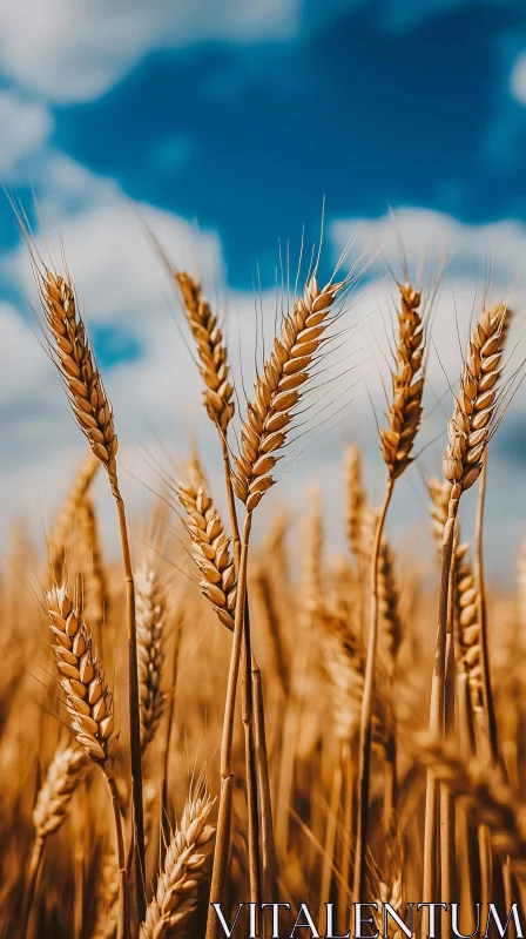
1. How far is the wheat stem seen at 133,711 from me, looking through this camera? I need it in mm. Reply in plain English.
That's 503 mm.
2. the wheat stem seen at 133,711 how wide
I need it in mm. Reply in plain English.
My estimate is 5 mm.
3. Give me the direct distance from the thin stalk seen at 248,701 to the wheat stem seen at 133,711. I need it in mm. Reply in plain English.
Roughly 54 mm in a straight line.
